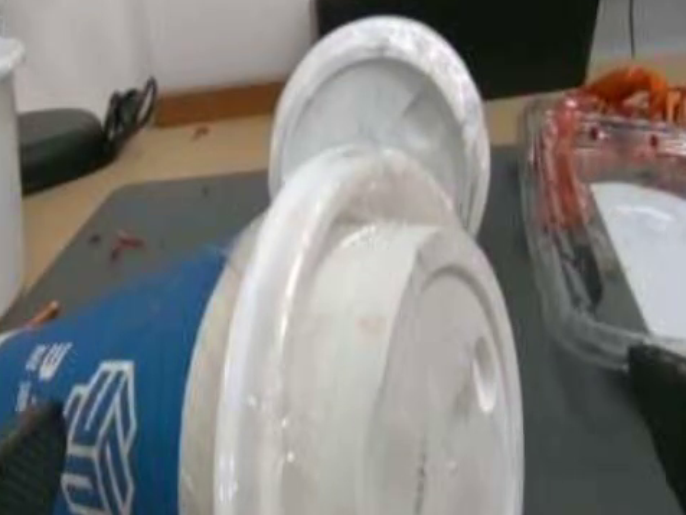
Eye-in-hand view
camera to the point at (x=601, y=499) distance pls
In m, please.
Approximately 0.200 m.
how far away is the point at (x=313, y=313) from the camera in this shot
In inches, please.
Approximately 4.4 in.
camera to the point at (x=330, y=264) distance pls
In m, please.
Approximately 0.116 m.
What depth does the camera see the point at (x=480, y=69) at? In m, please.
Approximately 0.620 m.
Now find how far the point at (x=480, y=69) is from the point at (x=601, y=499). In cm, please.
Approximately 45.5 cm.
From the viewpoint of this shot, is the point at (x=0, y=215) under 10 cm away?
No.
